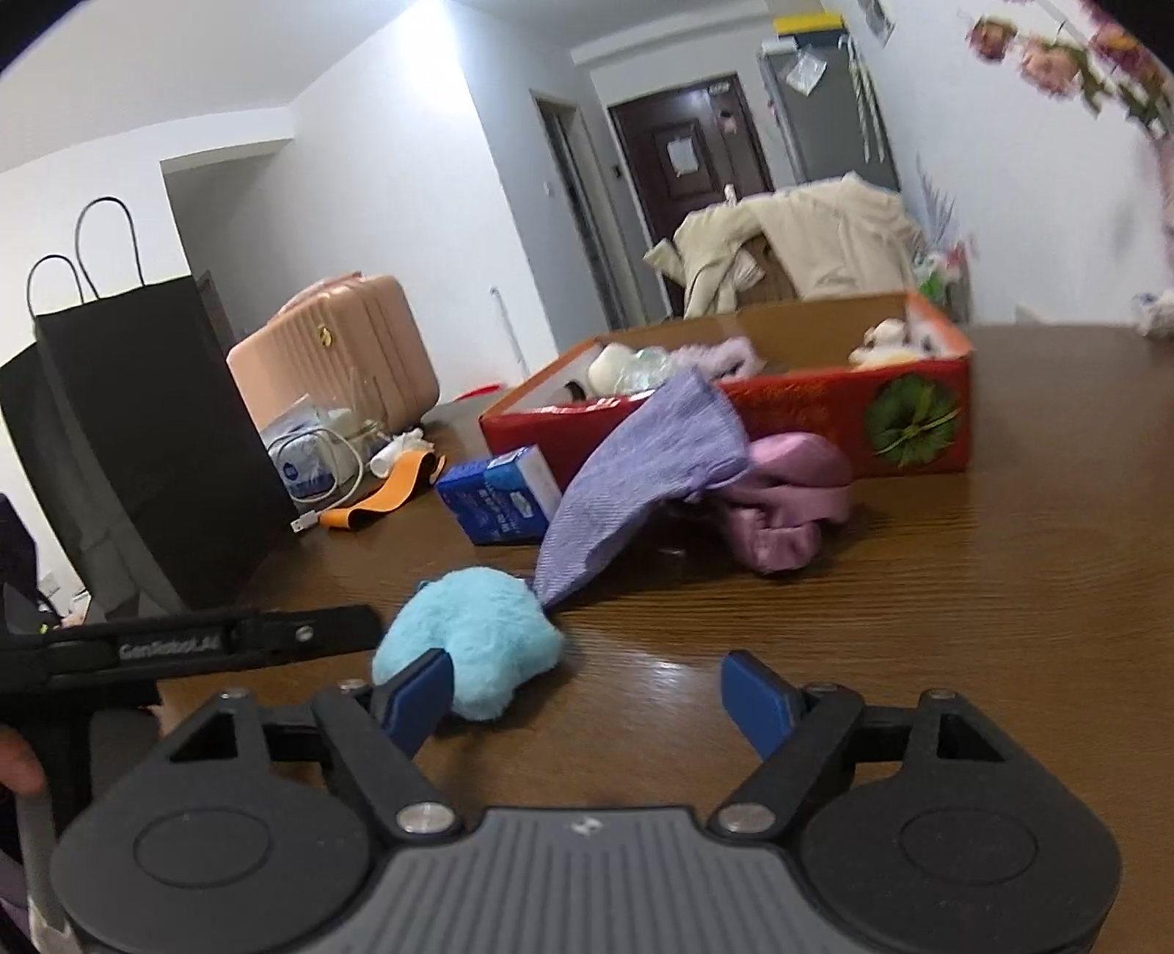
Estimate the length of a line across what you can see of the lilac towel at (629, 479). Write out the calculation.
True span ~ 12.1 cm
Edge pixels: (543, 541), (733, 407)
Span in pixels = sqrt((733 - 543)**2 + (541 - 407)**2) = 232 px
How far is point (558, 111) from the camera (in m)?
3.106
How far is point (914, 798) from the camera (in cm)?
5.2
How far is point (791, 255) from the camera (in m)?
0.951
